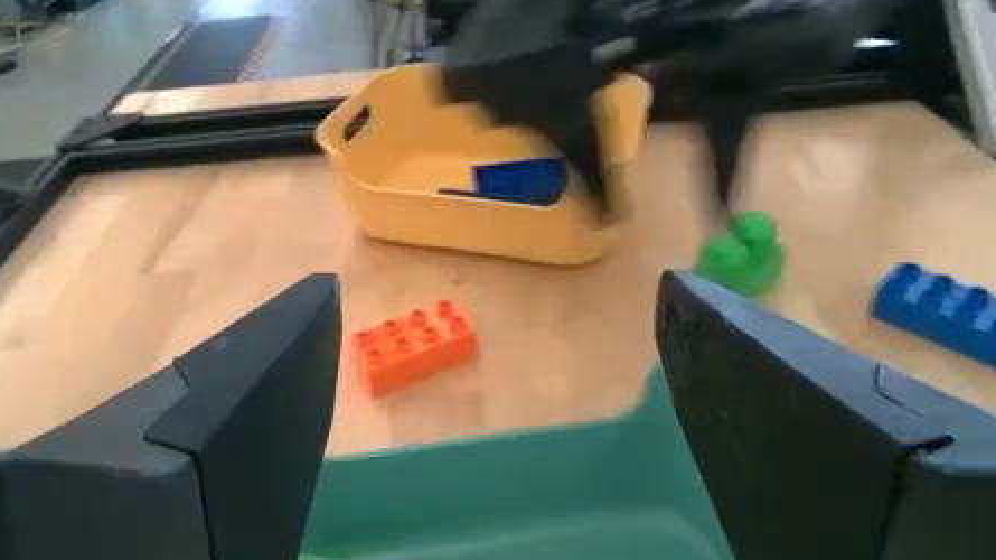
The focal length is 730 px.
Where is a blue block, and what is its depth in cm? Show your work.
Location: (927, 305)
Edge pixels: (940, 343), (963, 285)
Size in the image = √((963 − 940)² + (343 − 285)²) = 62 px
Physical size ≈ 3.2 cm
Depth = focal length × physical size / size in the image = 730 × 3.2 / 62 = 37.7 cm
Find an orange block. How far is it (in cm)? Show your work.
Location: (419, 343)
Edge pixels: (361, 366), (470, 326)
Size in the image = √((470 − 361)² + (366 − 326)²) = 116 px
Physical size ≈ 6.2 cm
Depth = focal length × physical size / size in the image = 730 × 6.2 / 116 = 39.0 cm
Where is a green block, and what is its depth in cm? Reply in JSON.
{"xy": [744, 254], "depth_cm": 39.6}
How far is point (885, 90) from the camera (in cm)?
59.9
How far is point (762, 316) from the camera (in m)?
0.087
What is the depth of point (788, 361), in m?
0.075
